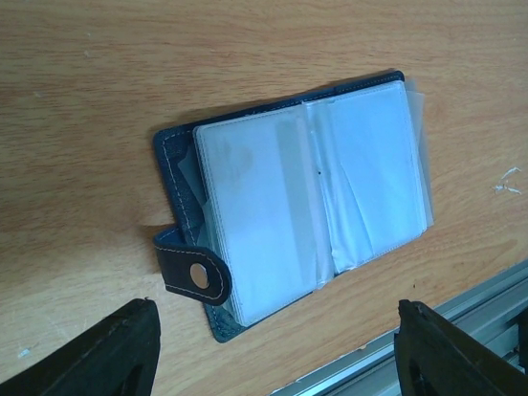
What lateral offset separates the aluminium rail at (507, 287) from the gripper's fingertips in metres?

0.202 meters to the right

Tell me the along-axis distance from the gripper's tips to the aluminium rail at (507, 287). Give it in metres.

0.189 meters

